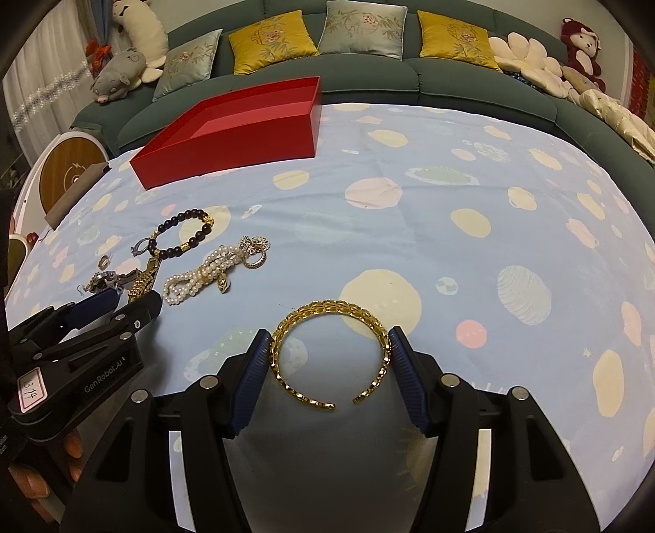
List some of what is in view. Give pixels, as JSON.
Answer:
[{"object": "gold bangle", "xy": [327, 323]}]

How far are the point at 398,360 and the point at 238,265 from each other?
12.0 centimetres

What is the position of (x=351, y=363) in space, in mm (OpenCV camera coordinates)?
(12, 49, 120)

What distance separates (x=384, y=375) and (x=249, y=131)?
23.6 centimetres

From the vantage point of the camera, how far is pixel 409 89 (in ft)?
2.250

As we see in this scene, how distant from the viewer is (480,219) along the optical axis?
0.172 m

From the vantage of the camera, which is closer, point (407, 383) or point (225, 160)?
point (407, 383)

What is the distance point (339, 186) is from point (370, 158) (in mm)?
59

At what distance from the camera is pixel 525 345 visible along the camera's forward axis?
10.9 centimetres

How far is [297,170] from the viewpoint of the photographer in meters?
0.232

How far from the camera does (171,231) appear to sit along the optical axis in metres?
0.200

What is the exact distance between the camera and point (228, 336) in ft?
0.441

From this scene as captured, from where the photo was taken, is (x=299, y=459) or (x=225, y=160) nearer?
(x=299, y=459)

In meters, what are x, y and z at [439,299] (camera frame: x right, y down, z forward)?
(0.065, 0.019, 0.136)

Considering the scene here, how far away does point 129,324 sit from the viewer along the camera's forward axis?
0.347 feet

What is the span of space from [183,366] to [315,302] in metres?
0.089

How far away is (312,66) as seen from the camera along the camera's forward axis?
73.7 cm

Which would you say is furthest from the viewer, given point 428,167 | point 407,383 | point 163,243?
point 428,167
